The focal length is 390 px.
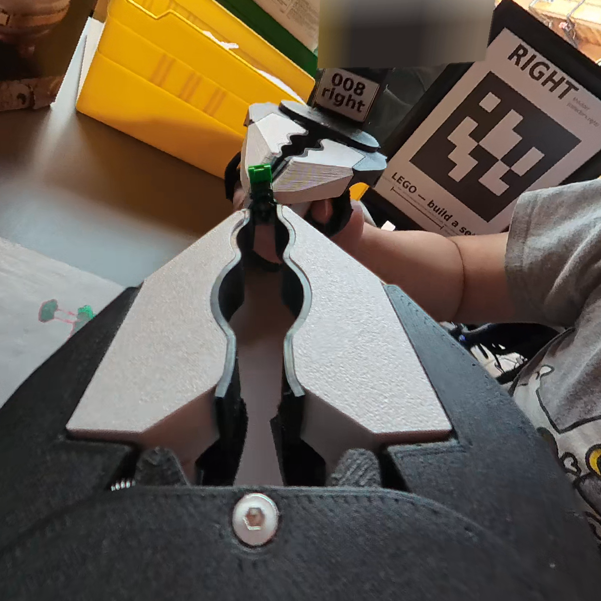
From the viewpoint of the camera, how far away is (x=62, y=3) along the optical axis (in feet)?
0.623

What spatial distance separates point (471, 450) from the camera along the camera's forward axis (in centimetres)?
6.8

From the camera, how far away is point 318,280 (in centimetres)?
9.8

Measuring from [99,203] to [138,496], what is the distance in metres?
0.217

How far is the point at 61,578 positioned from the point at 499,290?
440 millimetres

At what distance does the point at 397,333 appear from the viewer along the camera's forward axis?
86 millimetres

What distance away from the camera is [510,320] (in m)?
0.441

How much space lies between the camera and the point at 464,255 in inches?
17.41

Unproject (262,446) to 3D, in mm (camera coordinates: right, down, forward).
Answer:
(-20, 69, 205)

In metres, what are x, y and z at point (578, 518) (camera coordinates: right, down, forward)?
(0.037, 0.028, 0.062)

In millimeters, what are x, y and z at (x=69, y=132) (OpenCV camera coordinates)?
(-162, -119, 247)

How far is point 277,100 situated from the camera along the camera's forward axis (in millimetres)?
301

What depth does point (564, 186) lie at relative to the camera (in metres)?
0.382

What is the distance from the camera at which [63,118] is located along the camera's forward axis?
0.251 meters

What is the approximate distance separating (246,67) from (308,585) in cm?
30.9
